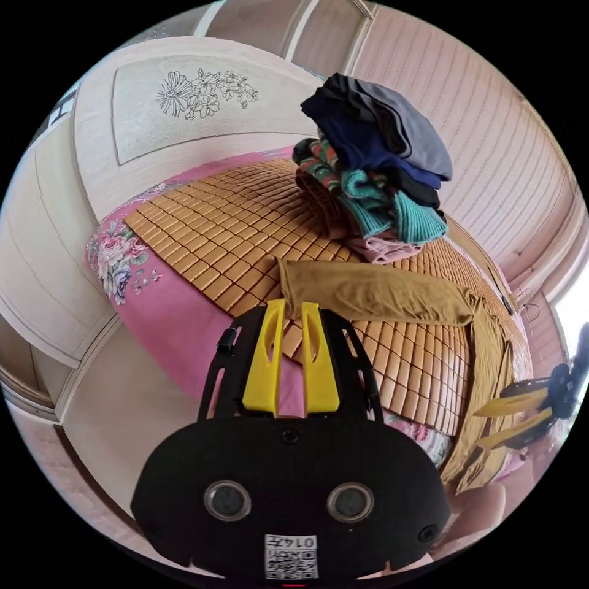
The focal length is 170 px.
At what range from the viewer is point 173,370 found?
13.4cm

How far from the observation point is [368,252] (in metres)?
0.26

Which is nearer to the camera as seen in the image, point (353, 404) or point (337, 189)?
point (353, 404)

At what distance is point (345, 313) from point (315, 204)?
23.7 cm

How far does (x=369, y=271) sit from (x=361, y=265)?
1.4cm

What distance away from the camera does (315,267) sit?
8.66 inches

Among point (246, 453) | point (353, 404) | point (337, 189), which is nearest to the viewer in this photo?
point (246, 453)

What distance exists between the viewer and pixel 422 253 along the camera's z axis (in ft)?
1.14

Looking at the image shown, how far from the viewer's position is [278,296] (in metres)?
0.20

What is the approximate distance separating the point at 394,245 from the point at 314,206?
0.553ft

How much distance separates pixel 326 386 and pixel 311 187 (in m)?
0.32

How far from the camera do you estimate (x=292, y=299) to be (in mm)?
193

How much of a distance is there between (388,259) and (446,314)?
0.496ft

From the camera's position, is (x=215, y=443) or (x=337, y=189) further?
(x=337, y=189)

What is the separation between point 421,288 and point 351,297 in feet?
0.51

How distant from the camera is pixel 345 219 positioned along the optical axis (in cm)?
26.0

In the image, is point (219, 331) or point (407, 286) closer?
point (219, 331)

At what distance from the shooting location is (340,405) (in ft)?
0.20

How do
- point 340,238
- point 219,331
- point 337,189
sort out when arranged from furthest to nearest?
point 340,238 > point 337,189 > point 219,331

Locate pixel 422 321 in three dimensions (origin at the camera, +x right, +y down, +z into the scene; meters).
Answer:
(0.192, 0.032, 0.220)

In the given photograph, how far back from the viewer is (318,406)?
60mm

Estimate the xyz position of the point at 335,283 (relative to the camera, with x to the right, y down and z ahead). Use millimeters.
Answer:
(51, -23, 217)

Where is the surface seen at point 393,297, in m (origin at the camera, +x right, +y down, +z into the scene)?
(0.141, -0.005, 0.227)
